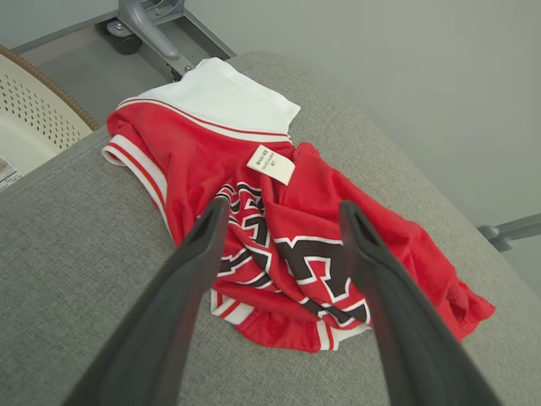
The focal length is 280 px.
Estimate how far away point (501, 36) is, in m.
0.358
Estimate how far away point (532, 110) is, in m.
0.414
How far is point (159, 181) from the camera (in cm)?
17.8
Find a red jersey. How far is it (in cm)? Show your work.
Pixel: (191, 128)
Endpoints: (210, 305), (340, 173)
Span in pixels = sqrt((340 - 210)**2 + (305 - 173)**2) = 185 px
True span ~ 11.9 cm
Depth = focal length * true span / span in pixels = 280 * 11.9 / 185 = 18.0 cm
